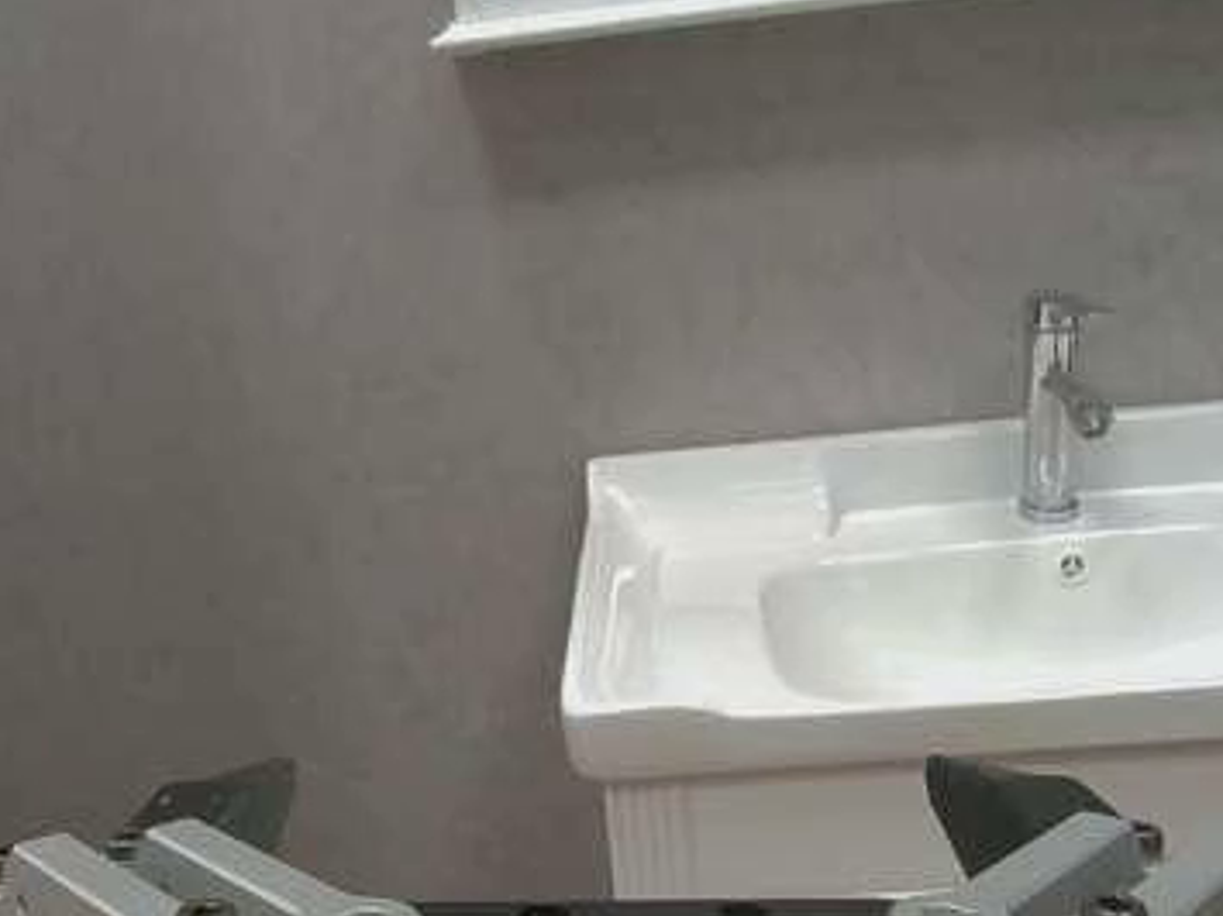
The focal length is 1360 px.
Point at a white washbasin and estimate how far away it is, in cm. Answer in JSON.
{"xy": [831, 600], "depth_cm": 111.2}
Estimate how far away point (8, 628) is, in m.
1.330
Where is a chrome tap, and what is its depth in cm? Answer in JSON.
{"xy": [1069, 411], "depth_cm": 103.8}
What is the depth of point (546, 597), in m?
1.282
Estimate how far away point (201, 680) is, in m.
1.331
